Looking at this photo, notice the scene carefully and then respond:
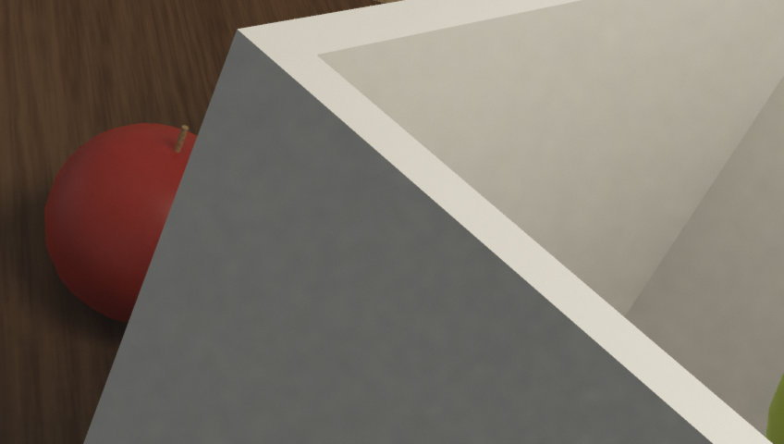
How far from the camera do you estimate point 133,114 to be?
0.592 metres

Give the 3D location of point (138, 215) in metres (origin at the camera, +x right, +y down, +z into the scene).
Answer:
(-0.086, -0.002, 0.442)

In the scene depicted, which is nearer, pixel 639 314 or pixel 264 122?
pixel 264 122

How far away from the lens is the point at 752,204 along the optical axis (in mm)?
485

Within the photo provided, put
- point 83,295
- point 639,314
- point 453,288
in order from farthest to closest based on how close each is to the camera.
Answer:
1. point 639,314
2. point 83,295
3. point 453,288

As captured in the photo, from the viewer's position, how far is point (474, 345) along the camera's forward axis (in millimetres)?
206

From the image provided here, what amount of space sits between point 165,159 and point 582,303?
28.0cm

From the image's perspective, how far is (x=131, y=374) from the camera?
0.866 ft

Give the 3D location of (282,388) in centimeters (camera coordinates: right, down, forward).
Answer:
(-2.0, 3.0, 23.6)

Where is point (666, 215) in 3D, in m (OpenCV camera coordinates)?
(0.100, -0.002, 0.474)

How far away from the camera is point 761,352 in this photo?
1.630ft

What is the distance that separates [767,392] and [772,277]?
46 millimetres

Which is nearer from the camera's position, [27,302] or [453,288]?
[453,288]

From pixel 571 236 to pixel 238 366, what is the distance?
7.28 inches

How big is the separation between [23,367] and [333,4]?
0.367 metres

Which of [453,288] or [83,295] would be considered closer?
[453,288]

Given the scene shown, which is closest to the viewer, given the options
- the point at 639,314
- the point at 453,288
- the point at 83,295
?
the point at 453,288

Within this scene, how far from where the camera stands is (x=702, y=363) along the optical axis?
514 millimetres

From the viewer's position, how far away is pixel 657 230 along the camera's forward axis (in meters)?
0.479

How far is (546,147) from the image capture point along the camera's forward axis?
33.8 centimetres

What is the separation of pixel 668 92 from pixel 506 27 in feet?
0.404

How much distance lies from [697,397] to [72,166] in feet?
1.030

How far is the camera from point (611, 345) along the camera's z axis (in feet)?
0.630
